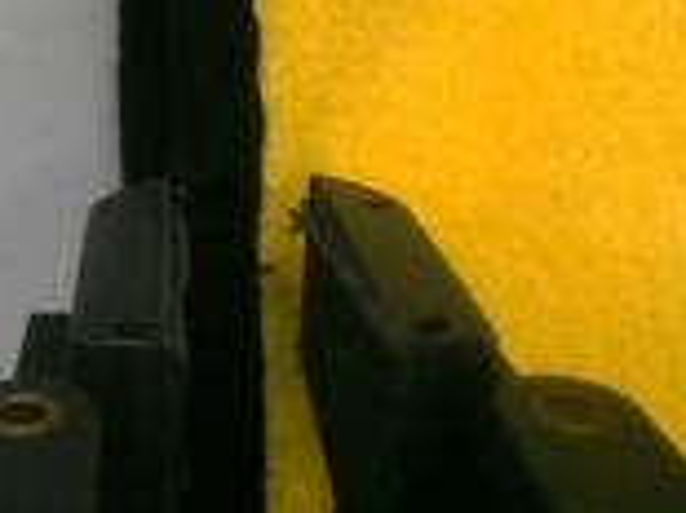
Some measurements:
1. How do the surface at (440, 289) and the surface at (520, 333) compare, which is closer to the camera?
A. the surface at (520, 333)
B. the surface at (440, 289)
B. the surface at (440, 289)
2. From where this photo was taken, how far away is the surface at (683, 55)?
A. 13.1 centimeters
B. 5.0 centimeters
C. 8.1 centimeters
A. 13.1 centimeters
3. What's the spatial distance between the surface at (148, 218) and the surface at (6, 404)?
A. 2.8 centimeters
B. 1.5 centimeters
C. 5.4 centimeters
D. 10.2 centimeters
A. 2.8 centimeters
